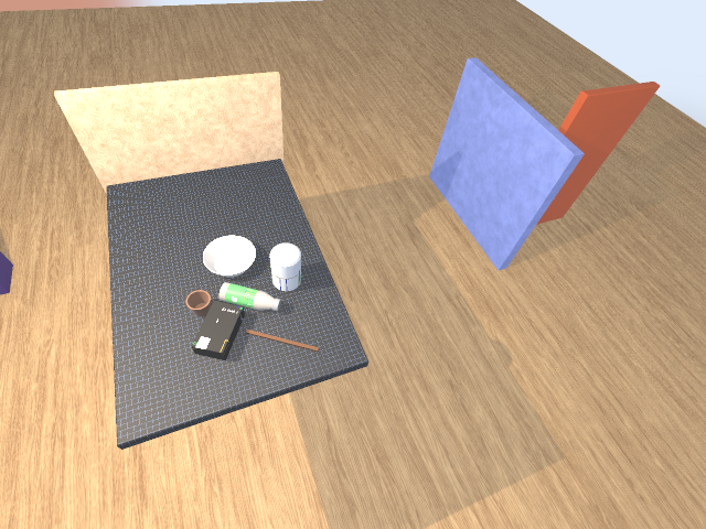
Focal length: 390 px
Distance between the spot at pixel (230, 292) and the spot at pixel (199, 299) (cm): 7.8 cm
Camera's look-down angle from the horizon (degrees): 52 deg
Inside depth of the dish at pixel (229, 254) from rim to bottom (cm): 3.4 cm
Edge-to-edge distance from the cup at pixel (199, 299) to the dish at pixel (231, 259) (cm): 6.0 cm
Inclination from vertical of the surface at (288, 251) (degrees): 90 deg
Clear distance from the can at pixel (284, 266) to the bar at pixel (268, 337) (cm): 12.6 cm
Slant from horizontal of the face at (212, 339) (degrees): 0 deg
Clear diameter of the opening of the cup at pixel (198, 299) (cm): 4.7 cm
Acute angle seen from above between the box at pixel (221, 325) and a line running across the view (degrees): 79 deg
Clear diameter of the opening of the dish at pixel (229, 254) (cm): 12.6 cm
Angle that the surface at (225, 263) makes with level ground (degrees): 0 deg
